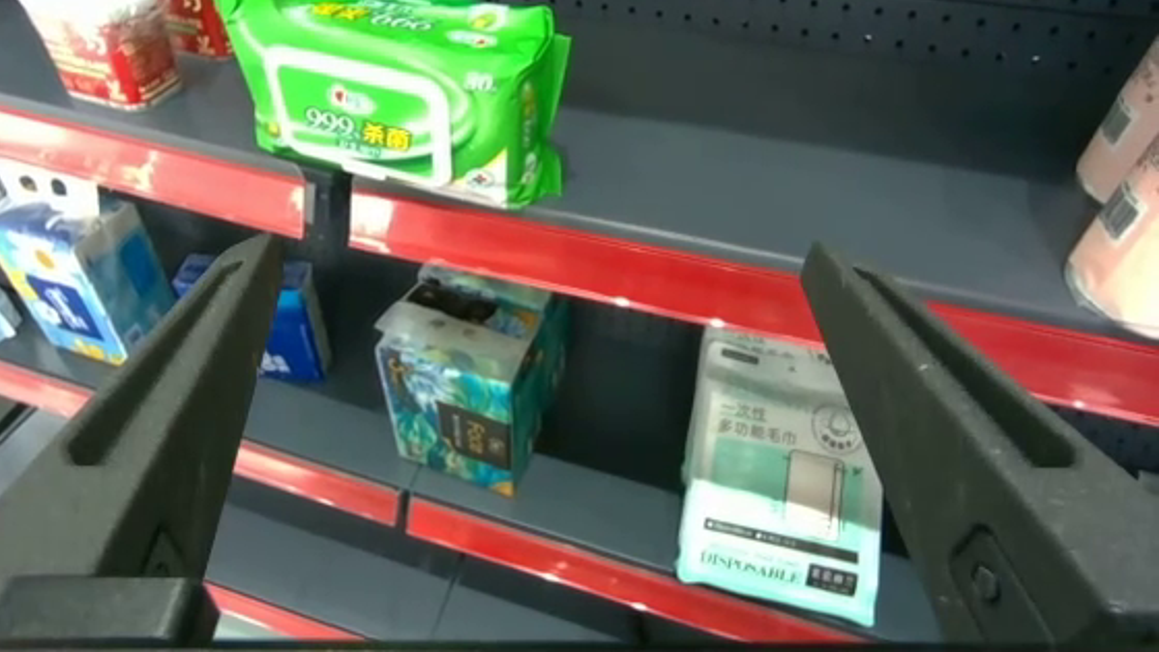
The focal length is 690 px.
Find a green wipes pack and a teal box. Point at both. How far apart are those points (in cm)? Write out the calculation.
Green wipes pack: at (402, 75), depth ≈ 35.9 cm
Teal box: at (79, 261), depth ≈ 72.3 cm
Gap across the image ≈ 39.9 cm
Depth gap = 72.3 - 35.9 = 36.4 cm
Distance = √(gap across the image² + depth gap²) = √(39.9² + 36.4²) = 54.0 cm
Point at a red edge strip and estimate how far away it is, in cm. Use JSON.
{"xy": [278, 619], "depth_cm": 96.4}
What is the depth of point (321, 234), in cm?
45.3
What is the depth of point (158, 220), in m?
0.853
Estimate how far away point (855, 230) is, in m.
0.401
